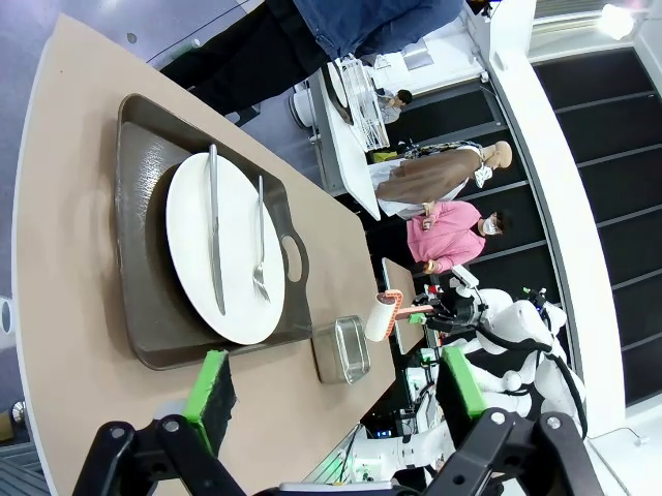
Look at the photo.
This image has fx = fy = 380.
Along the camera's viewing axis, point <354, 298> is 100.6 cm out.
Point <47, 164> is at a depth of 25.2 cm.
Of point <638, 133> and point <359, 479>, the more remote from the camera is point <638, 133>.
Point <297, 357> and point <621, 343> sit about 450.3 cm from each other.
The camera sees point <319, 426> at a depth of 61.2 cm.
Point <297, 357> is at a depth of 61.1 cm.
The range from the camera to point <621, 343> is 336.9 cm.
